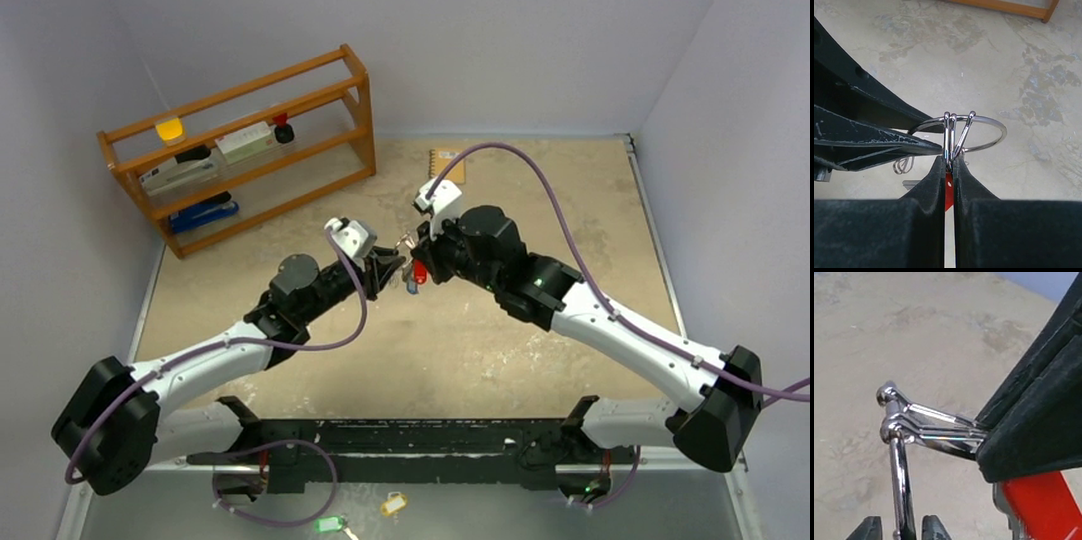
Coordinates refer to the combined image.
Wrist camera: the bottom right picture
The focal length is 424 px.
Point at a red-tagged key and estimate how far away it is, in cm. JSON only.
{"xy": [1049, 516], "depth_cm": 13.5}
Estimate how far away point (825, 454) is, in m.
0.428
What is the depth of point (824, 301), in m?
0.605
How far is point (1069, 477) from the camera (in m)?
0.442
